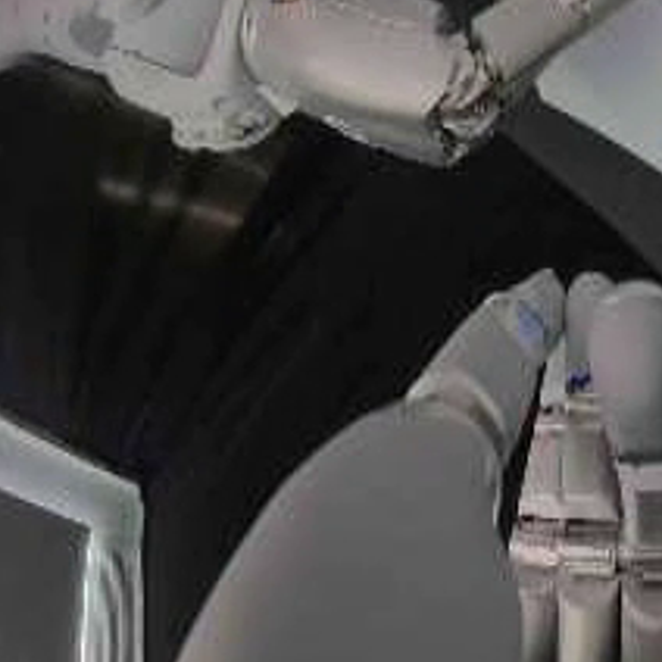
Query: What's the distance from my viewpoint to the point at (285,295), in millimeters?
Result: It's about 1578 millimeters away.
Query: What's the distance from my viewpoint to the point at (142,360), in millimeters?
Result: It's about 1622 millimeters away.
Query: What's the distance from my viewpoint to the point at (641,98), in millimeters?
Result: It's about 197 millimeters away.
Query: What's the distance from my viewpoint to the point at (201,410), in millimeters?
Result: It's about 1727 millimeters away.
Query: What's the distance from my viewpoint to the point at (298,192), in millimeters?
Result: It's about 1448 millimeters away.
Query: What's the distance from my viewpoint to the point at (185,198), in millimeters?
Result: It's about 1347 millimeters away.
